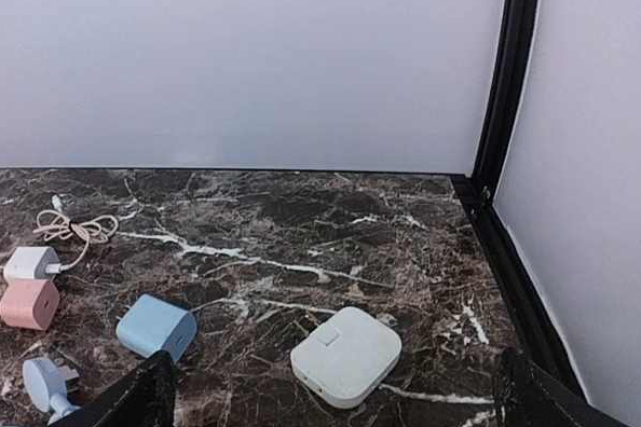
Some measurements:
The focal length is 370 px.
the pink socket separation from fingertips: 27.2 centimeters.
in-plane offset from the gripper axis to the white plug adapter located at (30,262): 27.2 centimeters left and 8.0 centimeters down.
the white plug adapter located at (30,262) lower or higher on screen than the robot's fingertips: Higher.
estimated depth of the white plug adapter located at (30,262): 25.0 centimeters.
